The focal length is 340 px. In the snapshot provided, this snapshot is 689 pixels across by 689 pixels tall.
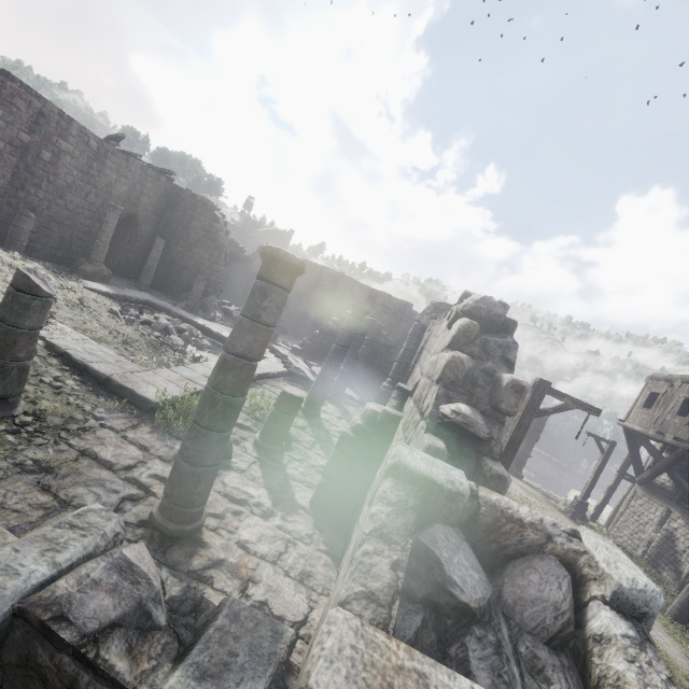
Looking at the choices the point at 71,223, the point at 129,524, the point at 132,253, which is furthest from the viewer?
the point at 132,253

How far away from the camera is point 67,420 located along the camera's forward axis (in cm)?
587

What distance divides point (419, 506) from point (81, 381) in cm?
790

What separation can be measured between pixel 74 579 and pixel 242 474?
5179mm

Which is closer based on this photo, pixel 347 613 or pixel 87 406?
pixel 347 613

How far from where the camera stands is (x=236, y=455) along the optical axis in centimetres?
723

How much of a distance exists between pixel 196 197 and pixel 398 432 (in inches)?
932

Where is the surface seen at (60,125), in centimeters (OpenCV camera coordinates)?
(-1308, -1011, 1589)

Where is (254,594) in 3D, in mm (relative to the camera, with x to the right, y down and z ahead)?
(-1093, 3042, 4188)

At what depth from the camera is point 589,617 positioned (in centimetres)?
166

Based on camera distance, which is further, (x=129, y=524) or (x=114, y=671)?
(x=129, y=524)

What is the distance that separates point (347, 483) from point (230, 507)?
214cm

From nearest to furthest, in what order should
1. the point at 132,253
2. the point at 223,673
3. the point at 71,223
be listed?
the point at 223,673 < the point at 71,223 < the point at 132,253

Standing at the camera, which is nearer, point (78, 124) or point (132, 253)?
point (78, 124)

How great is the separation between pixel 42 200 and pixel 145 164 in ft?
22.9

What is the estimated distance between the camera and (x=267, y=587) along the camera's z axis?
14.4ft

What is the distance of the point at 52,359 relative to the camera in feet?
24.0

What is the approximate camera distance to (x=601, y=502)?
20.8m

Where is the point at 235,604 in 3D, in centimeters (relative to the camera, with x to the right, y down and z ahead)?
(-64, 153, 203)

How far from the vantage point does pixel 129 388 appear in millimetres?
7285

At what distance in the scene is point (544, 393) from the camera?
7.90 m

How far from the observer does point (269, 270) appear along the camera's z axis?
4312mm

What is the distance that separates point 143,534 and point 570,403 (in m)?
8.53
